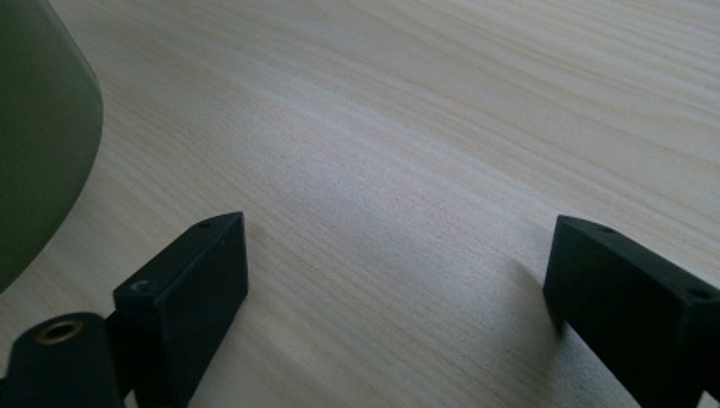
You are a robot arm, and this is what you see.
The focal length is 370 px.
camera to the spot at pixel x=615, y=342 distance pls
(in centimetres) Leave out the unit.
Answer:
6.9
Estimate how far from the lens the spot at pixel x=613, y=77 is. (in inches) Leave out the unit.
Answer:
5.9
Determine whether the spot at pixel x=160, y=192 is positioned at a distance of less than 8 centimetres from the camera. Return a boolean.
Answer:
false
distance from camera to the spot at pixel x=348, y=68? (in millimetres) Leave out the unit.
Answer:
152
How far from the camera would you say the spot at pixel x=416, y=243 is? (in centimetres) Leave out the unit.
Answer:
11.5
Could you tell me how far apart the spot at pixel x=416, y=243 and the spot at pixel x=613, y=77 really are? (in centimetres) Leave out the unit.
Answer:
11.2
